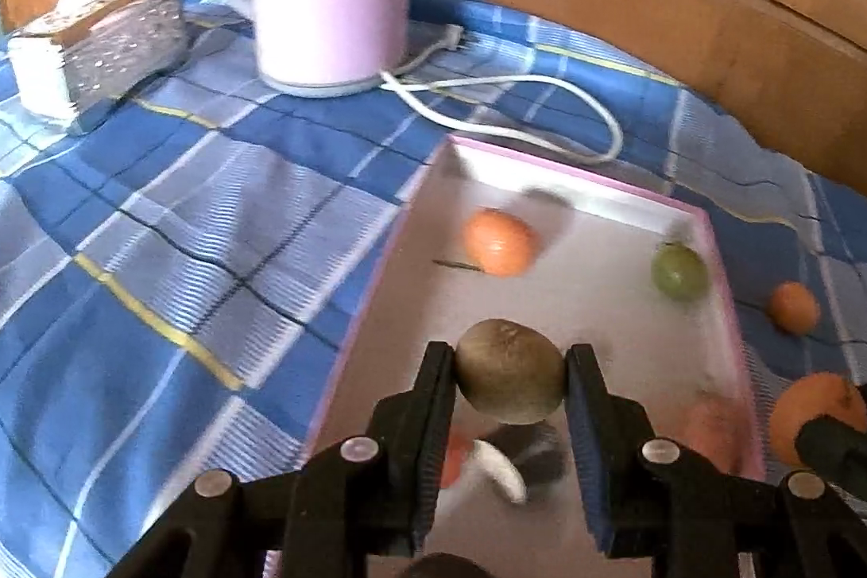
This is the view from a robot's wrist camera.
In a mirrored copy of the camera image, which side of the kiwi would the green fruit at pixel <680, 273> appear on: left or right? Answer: Left.
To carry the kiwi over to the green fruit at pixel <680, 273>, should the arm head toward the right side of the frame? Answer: Yes.
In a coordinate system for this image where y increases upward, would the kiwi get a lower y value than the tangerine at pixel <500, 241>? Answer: Yes.
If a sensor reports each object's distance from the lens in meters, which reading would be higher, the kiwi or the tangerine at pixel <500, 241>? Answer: The tangerine.
